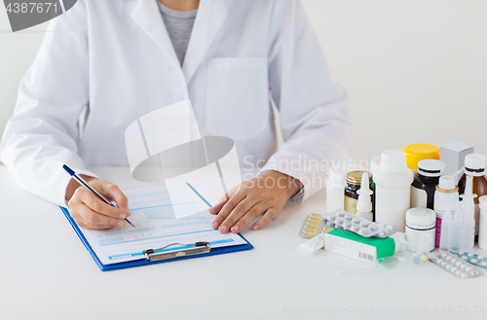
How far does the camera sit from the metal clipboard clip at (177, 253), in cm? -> ~105.3 centimeters
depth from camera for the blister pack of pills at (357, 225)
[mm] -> ~1057 millimeters
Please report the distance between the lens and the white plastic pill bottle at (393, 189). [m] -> ~1.070 meters
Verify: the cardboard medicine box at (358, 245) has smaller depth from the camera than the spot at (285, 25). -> yes
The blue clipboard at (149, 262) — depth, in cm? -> ~103.8 centimeters
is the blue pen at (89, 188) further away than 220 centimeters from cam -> no
